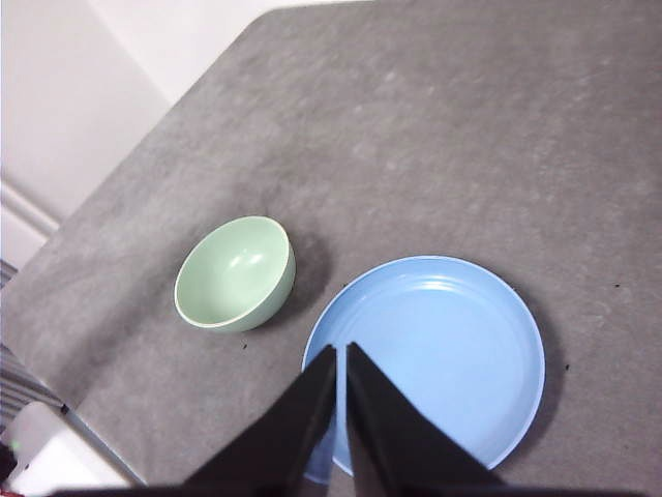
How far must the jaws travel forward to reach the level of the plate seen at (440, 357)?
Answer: 0.233 meters
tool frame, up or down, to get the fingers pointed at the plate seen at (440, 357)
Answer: down
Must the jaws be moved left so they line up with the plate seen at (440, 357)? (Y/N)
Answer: N
